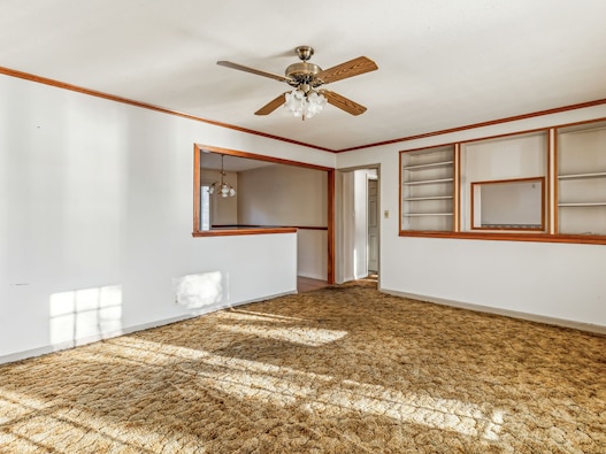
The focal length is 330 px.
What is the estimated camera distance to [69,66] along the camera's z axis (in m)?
2.77

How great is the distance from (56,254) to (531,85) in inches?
180

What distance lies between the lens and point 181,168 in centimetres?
393

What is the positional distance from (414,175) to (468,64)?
8.74ft

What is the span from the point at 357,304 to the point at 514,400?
2.59 meters

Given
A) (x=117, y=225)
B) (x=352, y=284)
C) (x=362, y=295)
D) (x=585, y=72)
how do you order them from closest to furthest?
1. (x=585, y=72)
2. (x=117, y=225)
3. (x=362, y=295)
4. (x=352, y=284)

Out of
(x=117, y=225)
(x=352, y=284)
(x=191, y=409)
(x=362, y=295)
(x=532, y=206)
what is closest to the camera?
(x=191, y=409)

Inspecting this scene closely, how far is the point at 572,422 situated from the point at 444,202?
3382mm

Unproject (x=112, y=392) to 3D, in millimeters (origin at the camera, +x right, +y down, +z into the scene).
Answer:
(-1257, 1100, 2303)

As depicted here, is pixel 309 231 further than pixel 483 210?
Yes

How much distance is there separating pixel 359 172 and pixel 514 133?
2.90 metres

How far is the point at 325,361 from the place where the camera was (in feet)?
8.76

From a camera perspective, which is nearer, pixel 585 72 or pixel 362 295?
pixel 585 72

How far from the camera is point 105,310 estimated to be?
3373 mm

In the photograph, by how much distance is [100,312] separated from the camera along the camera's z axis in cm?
334

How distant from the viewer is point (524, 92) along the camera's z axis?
307 cm

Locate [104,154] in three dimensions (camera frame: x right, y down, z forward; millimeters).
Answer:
(-1921, -707, 3375)

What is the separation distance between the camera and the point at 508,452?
1567 millimetres

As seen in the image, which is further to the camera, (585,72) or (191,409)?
(585,72)

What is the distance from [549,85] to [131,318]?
15.3ft

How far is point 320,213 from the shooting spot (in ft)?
21.4

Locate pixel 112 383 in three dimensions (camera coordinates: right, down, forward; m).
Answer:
(-1.33, 1.10, 2.43)

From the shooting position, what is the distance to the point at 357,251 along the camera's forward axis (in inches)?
253
